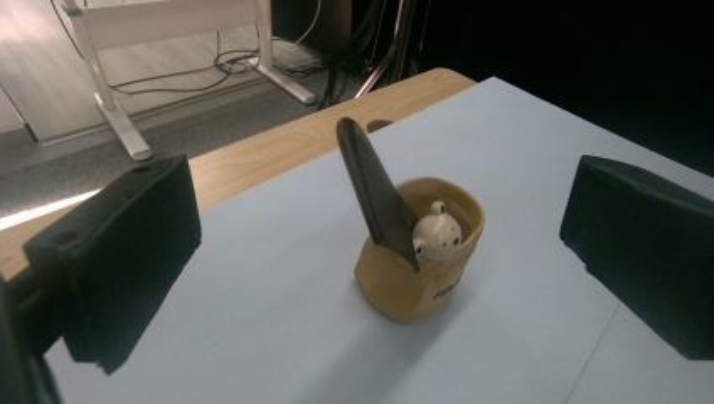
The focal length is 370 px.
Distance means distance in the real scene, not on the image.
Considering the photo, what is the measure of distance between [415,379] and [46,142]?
1635 millimetres

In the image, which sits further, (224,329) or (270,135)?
(270,135)

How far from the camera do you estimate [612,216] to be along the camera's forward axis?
0.074 meters

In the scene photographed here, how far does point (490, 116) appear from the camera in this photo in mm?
510

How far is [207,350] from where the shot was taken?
238 mm

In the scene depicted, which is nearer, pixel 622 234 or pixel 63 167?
pixel 622 234

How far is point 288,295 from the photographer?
0.275 metres

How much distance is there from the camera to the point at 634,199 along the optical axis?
0.226ft

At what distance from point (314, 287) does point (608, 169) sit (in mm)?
237

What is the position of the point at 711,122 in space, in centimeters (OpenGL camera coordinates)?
(69.7, 15.5, -71.0)

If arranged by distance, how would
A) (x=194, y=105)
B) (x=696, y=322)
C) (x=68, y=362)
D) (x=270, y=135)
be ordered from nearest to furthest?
(x=696, y=322), (x=68, y=362), (x=270, y=135), (x=194, y=105)

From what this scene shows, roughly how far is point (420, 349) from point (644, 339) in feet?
0.595

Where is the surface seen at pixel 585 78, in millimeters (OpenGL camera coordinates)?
(565, 302, -888)

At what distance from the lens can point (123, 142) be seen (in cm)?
134.1

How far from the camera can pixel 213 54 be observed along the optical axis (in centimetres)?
202.9

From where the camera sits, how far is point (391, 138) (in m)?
0.444

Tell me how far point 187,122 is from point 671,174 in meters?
1.569

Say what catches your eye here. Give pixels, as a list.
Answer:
- cup (421, 278)
